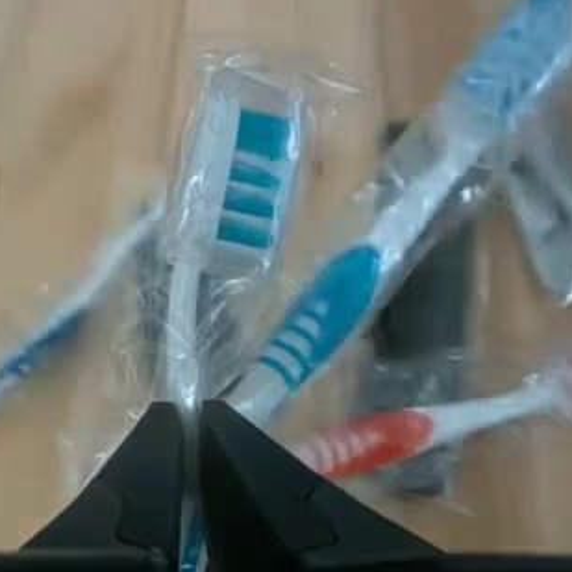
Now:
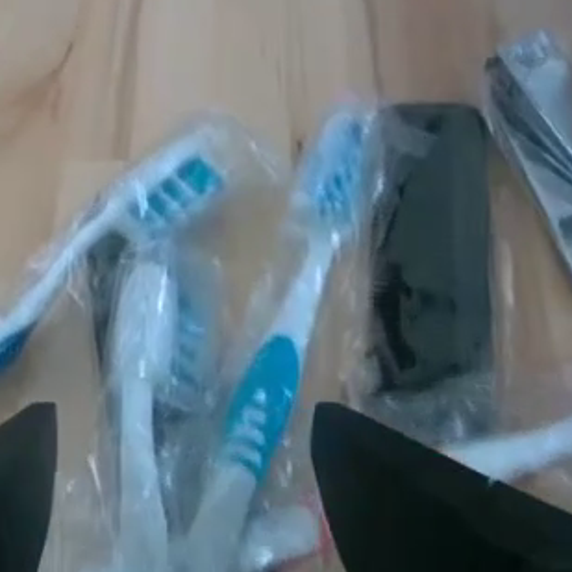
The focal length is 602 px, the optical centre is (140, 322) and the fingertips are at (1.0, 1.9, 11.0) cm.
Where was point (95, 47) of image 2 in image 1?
[141, 60]
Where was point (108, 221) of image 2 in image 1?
[154, 220]
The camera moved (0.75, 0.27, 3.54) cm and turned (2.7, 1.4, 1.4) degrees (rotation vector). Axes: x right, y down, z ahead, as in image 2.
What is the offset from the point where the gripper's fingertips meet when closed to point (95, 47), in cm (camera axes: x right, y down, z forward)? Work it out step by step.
Same point in image 1: (141, 60)
Lens distortion: small
With the camera's turn undone = (141, 60) rotated by (-2.7, -1.4, -1.4) degrees = (120, 93)
Disparity in y = 93 - 47 = 46 px
Pixels from centre = 93 - 322 = -229 px
Depth = (focal length · move down - pixels from centre · move ahead) / disparity = (602 · 0.27 - (-229) · 3.54) / 46 = (162.54 - (-810.66)) / 46 = 973.2 / 46 = 21.2 cm
Right of the camera = (x - centre x) · depth / focal length = (95 - 140) · 21.2 / 602 = -1.6 cm
Down from the camera = (y - centre y) · depth / focal length = (47 - 322) · 21.2 / 602 = -9.7 cm
From the fingertips = (right, down, depth) - fingertips = (-1.6, -9.7, 21.2) - (1.0, 1.9, 11.0) = (-2.6, -11.6, 10.2) cm
Between the fingers? no
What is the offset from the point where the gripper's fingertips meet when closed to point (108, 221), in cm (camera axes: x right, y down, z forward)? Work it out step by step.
Same point in image 1: (154, 220)
Lens distortion: small
With the camera's turn undone = (154, 220) rotated by (-2.7, -1.4, -1.4) degrees = (137, 249)
Disparity in x = 137 - 108 = 29 px
Pixels from centre = 137 - 140 = -3 px
Depth = (focal length · move right - pixels from centre · move ahead) / disparity = (602 · 0.75 - (-3) · 3.54) / 29 = (451.5 - (-10.62)) / 29 = 462.12 / 29 = 15.9 cm
Right of the camera = (x - centre x) · depth / focal length = (108 - 140) · 15.9 / 602 = -0.8 cm
Down from the camera = (y - centre y) · depth / focal length = (221 - 322) · 15.9 / 602 = -2.7 cm
From the fingertips = (right, down, depth) - fingertips = (-0.8, -2.7, 15.9) - (1.0, 1.9, 11.0) = (-1.8, -4.6, 4.9) cm
Between the fingers? no
